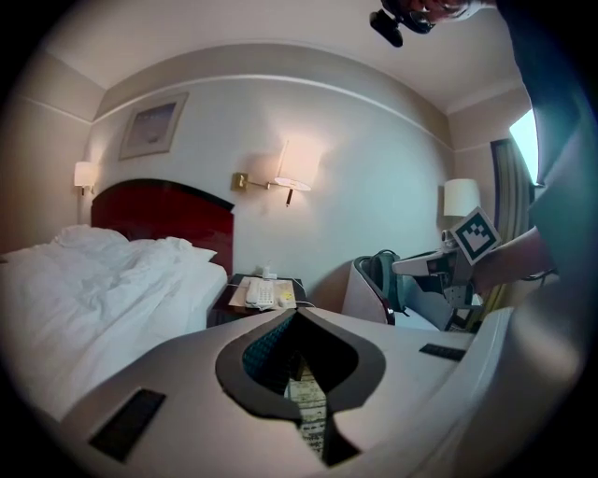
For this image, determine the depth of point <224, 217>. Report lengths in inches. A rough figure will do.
About 37 in
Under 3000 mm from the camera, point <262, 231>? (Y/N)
Y
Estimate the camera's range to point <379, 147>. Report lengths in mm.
About 1005 mm
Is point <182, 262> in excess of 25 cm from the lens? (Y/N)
Y
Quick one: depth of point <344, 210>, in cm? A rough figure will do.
About 105 cm
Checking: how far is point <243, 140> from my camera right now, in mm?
About 890 mm
